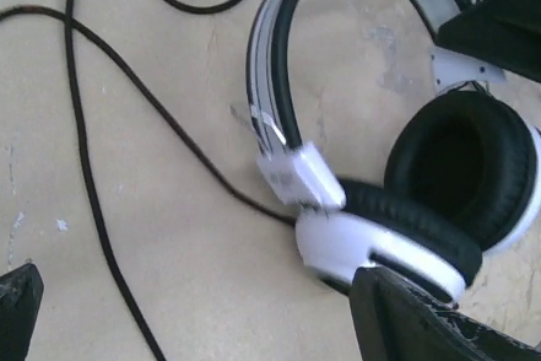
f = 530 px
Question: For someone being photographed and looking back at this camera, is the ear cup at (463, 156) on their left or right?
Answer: Left

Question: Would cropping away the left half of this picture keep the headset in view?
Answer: Yes

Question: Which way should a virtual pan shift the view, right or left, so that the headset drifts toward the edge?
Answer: Left

